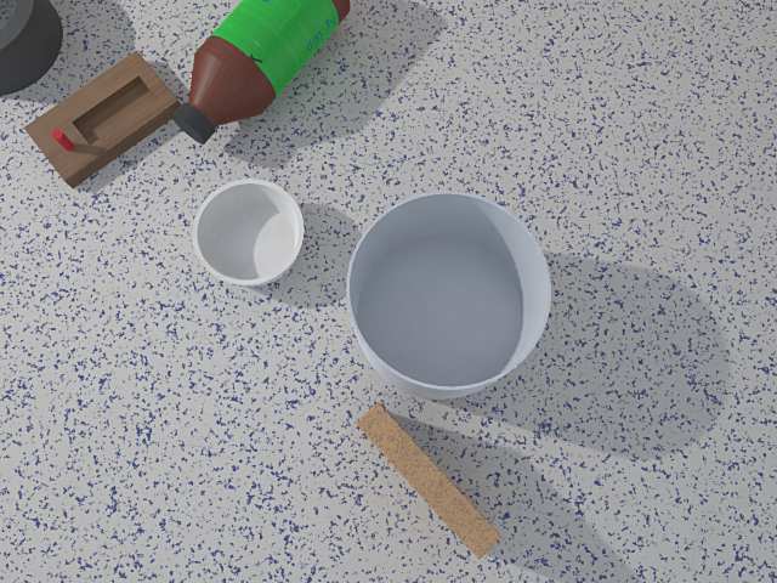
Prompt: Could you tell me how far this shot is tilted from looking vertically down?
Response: 14 deg

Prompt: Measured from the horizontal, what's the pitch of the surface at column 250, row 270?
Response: 0 deg

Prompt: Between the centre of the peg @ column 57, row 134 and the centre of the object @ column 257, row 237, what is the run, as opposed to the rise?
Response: 16 cm

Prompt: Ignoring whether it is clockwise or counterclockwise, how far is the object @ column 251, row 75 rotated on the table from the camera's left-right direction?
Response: 53 deg

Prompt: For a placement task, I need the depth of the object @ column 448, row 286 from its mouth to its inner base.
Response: 8 cm

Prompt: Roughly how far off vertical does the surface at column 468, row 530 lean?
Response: 90 deg

